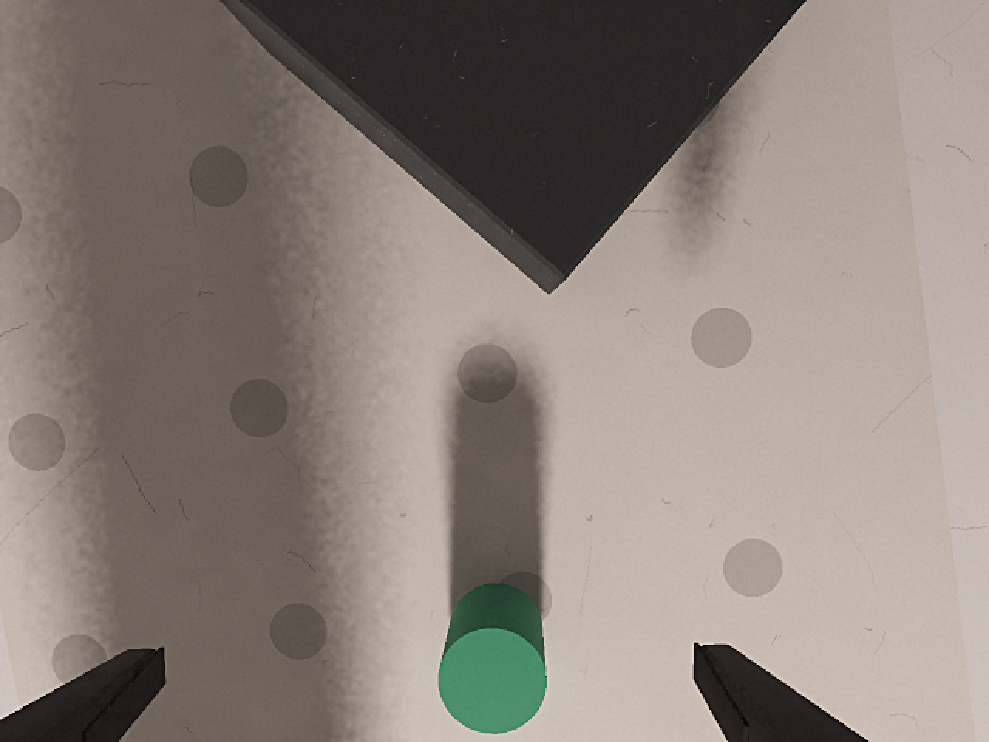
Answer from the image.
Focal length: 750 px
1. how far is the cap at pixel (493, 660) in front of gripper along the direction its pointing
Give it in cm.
1.5 centimeters
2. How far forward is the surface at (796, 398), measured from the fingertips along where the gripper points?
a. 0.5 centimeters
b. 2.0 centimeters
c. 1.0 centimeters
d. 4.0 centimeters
d
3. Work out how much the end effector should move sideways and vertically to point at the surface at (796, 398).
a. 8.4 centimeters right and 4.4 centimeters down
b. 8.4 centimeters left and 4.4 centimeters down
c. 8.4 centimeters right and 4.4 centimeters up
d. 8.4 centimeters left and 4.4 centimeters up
c
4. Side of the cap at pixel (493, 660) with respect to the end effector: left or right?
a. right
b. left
a
